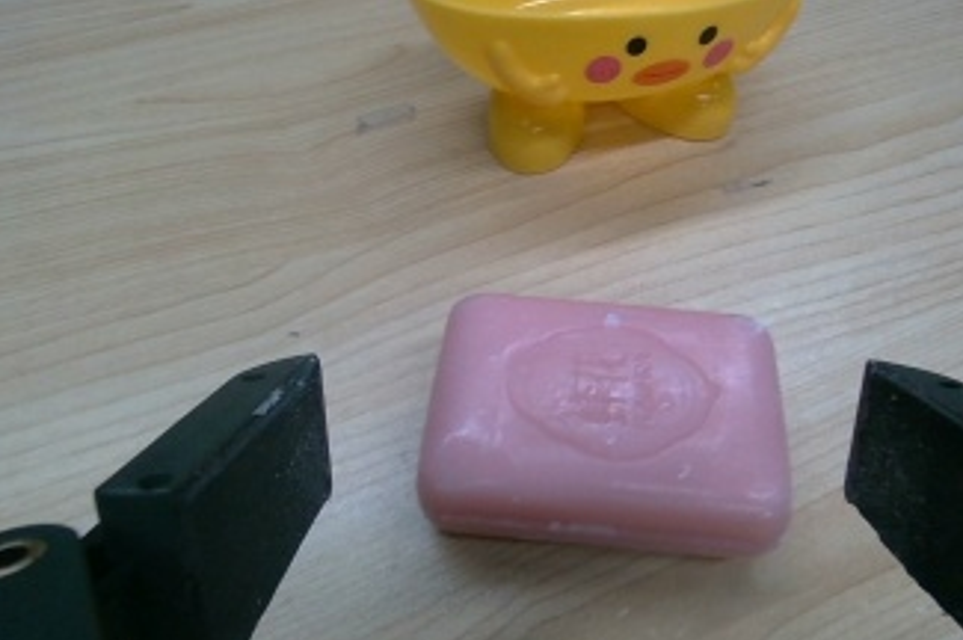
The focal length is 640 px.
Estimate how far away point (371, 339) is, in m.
0.176
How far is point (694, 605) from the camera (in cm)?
14.1
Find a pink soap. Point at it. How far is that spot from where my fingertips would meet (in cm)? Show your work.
Where the fingertips would meet: at (583, 389), depth ≈ 11.2 cm
Pink soap: at (605, 425), depth ≈ 13.2 cm
Forward = object depth − fingertip depth = 13.2 − 11.2 = 2.0 cm
Right of the fingertips ≈ 0.7 cm
Down from the fingertips ≈ 0.9 cm
Straight-line distance = √(forward² + right² + down²) = √(2.0² + 0.7² + 0.9²) = 2.3 cm
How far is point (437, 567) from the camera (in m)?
0.144
